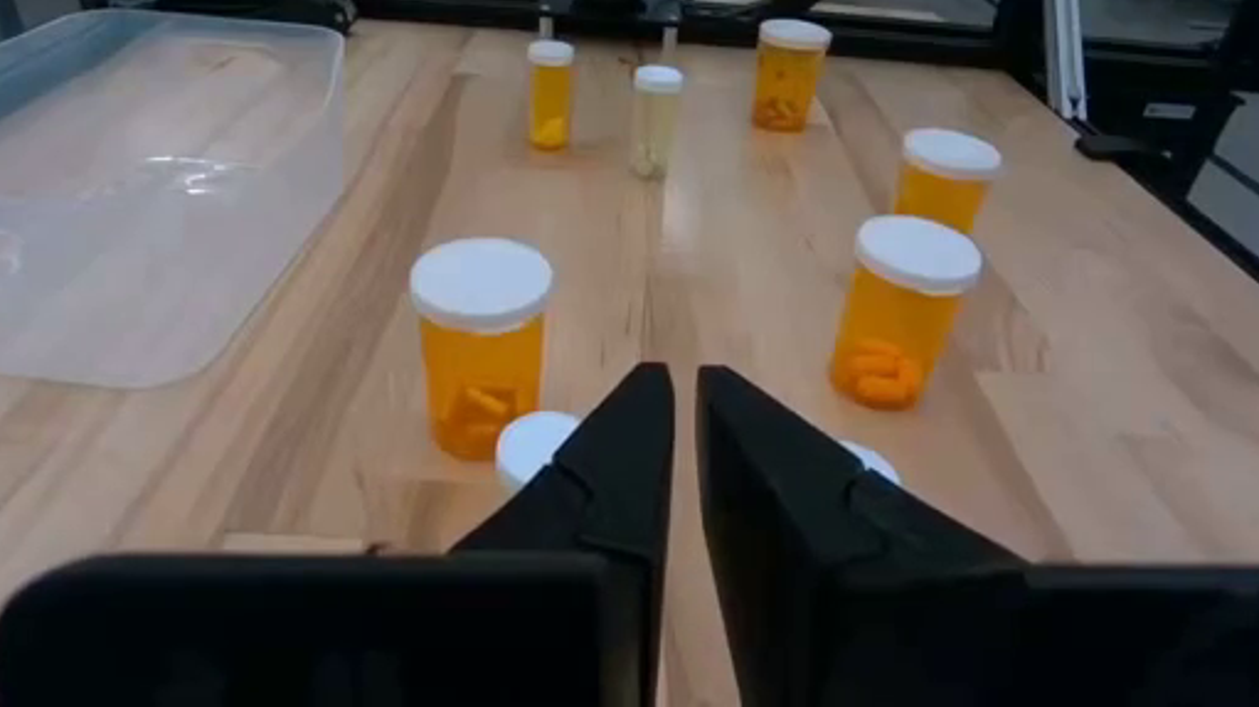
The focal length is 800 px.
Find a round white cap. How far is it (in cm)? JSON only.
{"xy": [949, 153], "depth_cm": 36.9}
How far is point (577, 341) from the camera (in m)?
0.351
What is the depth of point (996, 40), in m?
0.742
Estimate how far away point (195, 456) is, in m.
0.276
